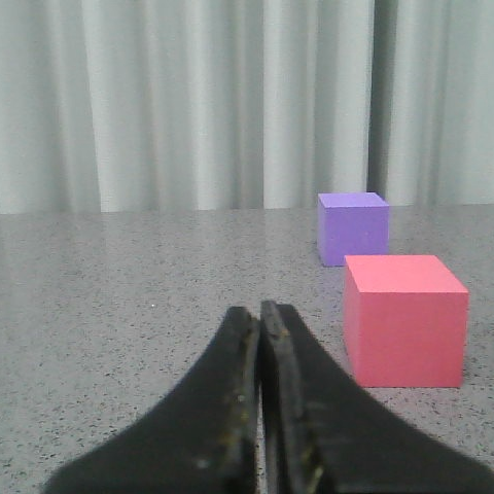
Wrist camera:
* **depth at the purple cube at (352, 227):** 0.479 m
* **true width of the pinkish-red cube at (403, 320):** 0.076 m
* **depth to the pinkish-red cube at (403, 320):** 0.285 m
